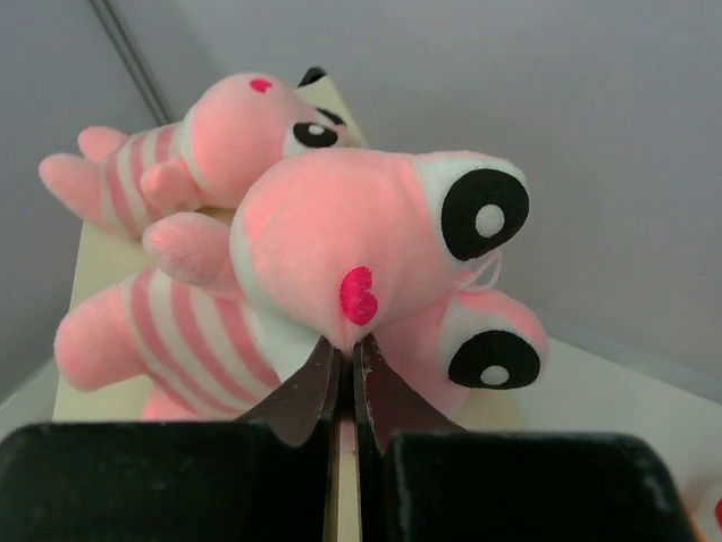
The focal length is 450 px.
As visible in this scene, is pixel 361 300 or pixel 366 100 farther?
pixel 366 100

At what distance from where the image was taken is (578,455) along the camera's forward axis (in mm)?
32

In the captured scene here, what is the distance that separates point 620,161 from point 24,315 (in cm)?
99.3

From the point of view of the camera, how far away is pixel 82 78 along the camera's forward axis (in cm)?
76.6

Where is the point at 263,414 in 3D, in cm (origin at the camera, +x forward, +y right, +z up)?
(7.8, -1.7, -2.5)

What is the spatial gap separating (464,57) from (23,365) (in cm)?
94.0

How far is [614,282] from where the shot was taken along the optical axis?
0.604 metres

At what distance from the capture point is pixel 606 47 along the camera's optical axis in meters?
0.416

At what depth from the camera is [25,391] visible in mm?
777

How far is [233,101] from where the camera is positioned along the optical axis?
274 mm

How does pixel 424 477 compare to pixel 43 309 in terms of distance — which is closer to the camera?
pixel 424 477

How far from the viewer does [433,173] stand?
0.147 metres

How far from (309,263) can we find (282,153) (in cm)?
17.1

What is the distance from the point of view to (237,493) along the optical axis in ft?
0.100

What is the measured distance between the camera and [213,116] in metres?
0.270

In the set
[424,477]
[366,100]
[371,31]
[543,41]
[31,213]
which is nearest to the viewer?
[424,477]

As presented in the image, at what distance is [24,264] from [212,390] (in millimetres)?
817

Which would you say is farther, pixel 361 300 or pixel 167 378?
pixel 167 378

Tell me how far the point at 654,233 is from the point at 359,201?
0.521 metres

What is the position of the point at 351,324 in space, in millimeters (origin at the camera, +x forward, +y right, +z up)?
(129, -3, -16)

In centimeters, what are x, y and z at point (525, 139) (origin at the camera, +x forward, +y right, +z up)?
(52.7, 19.5, 15.6)

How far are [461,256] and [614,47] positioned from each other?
1.280ft

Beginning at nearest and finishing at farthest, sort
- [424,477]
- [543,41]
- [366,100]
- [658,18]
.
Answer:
[424,477], [658,18], [543,41], [366,100]
